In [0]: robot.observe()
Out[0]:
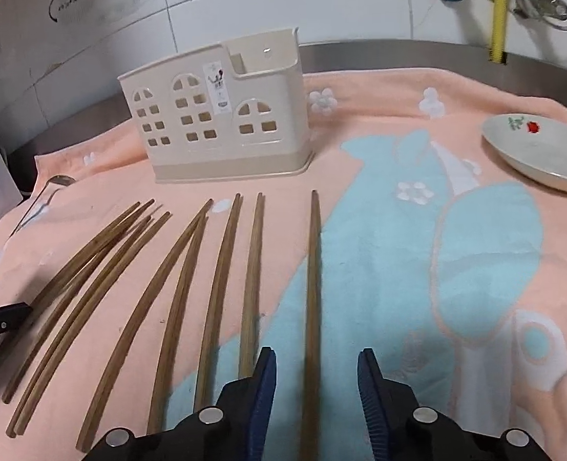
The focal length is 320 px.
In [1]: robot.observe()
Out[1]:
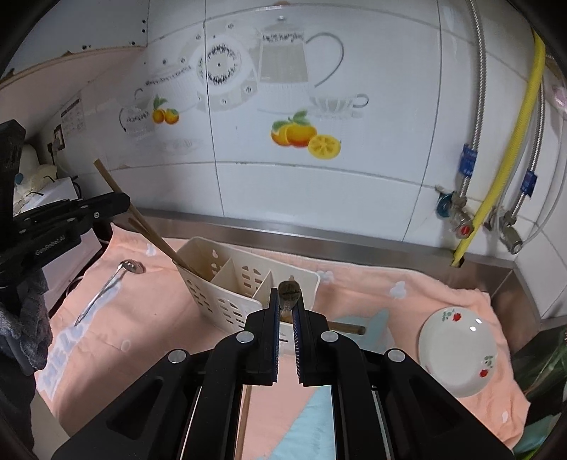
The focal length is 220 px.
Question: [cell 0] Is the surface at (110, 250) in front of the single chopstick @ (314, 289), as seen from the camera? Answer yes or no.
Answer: No

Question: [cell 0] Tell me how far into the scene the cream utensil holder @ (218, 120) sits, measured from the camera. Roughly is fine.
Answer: Relative to the camera, the cream utensil holder @ (218, 120) sits at a depth of 288 millimetres.

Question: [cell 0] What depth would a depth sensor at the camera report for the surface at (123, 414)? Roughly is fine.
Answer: Along the camera's viewing axis, the surface at (123, 414) is 139 millimetres out.

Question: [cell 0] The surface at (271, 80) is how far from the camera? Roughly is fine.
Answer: The surface at (271, 80) lies at roughly 255 millimetres from the camera.

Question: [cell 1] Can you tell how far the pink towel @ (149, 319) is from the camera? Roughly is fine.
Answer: The depth of the pink towel @ (149, 319) is 343 millimetres.

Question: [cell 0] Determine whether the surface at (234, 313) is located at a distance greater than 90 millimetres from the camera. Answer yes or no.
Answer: Yes

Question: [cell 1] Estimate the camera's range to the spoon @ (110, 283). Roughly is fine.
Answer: The distance from the camera to the spoon @ (110, 283) is 387 millimetres.

